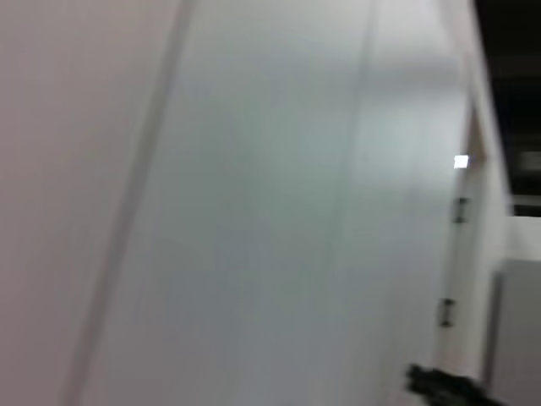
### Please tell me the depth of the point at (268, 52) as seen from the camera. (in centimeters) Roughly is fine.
49 cm.

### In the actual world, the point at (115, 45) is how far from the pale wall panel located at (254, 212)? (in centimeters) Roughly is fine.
21 cm.

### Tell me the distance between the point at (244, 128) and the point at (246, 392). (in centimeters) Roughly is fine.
26 cm.

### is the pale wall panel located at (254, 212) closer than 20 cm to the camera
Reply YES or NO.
NO.

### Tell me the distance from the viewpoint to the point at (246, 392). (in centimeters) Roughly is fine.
50 cm.

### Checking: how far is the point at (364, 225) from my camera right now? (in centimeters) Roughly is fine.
77 cm.

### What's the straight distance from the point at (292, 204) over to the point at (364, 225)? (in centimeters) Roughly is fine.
24 cm.

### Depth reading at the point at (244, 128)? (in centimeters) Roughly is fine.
47 cm.

